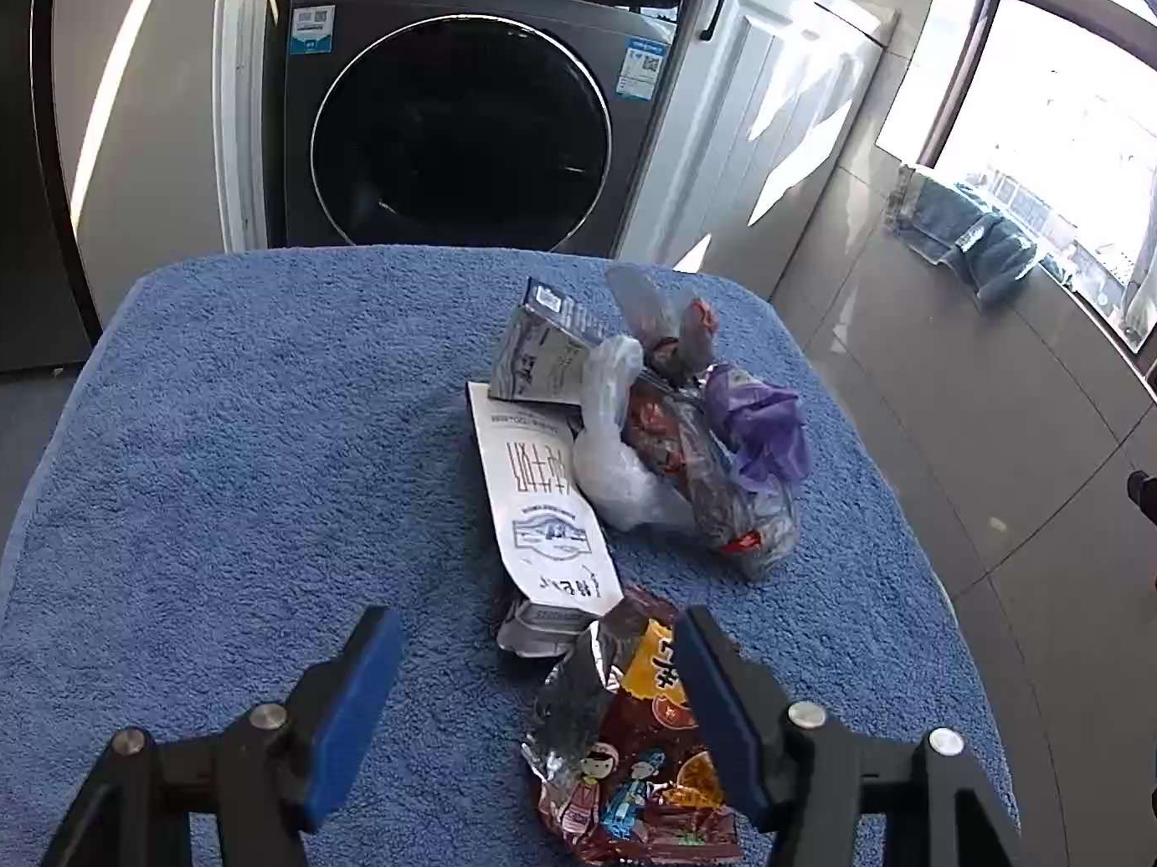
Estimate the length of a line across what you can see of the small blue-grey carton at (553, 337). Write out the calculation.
Real size ≈ 5.7 cm
Opposite edges: (528, 402), (569, 297)
Size in the image = √((569 - 528)² + (402 - 297)²) = 113 px
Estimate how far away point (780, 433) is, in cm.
23.2
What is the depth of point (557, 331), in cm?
23.1
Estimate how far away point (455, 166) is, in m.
0.698
